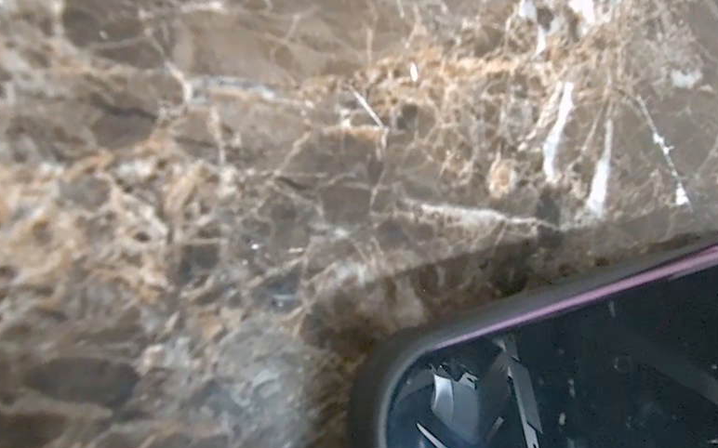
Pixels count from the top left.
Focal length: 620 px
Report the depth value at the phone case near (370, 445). 3.7 inches
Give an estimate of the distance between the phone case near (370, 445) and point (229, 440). 0.8 inches
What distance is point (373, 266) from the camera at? 4.4 inches
